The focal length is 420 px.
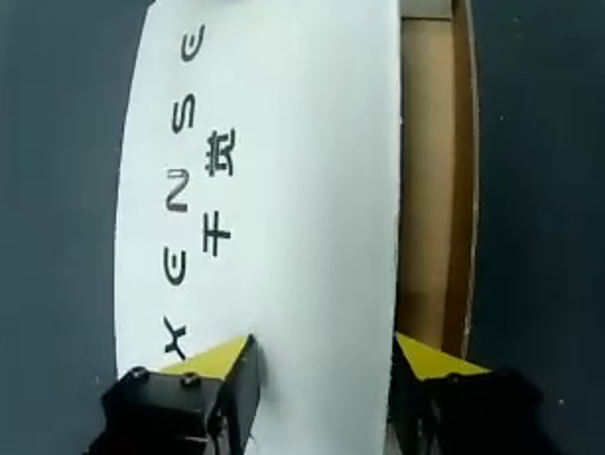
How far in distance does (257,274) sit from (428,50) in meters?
0.113

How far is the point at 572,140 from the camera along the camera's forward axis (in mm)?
152

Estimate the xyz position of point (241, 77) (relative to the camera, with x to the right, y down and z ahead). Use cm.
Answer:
(-2.0, -4.7, 12.4)

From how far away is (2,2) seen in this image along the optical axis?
0.298m

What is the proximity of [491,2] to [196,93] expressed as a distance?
0.471 feet

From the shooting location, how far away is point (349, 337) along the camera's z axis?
0.103 m

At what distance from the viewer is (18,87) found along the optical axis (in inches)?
10.75

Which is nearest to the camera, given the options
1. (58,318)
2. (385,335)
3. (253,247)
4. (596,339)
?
(385,335)

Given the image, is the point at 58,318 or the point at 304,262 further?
the point at 58,318

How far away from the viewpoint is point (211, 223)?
0.134m

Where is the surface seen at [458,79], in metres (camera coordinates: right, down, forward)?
(0.063, -0.059, 0.151)

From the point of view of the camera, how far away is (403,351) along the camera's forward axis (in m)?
0.104

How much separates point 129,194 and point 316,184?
0.096 meters

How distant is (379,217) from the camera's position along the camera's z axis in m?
0.098

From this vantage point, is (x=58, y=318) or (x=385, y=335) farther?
(x=58, y=318)

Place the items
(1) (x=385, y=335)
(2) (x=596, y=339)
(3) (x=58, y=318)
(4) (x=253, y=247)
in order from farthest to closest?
(3) (x=58, y=318) > (2) (x=596, y=339) > (4) (x=253, y=247) > (1) (x=385, y=335)

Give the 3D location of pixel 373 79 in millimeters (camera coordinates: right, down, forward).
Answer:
(17, -36, 96)

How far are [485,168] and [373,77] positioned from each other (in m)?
0.094

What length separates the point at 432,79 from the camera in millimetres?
154

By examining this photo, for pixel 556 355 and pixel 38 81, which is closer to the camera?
pixel 556 355

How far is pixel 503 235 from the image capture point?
6.40 inches

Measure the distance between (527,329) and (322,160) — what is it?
0.124 m

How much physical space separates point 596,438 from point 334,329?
0.159m
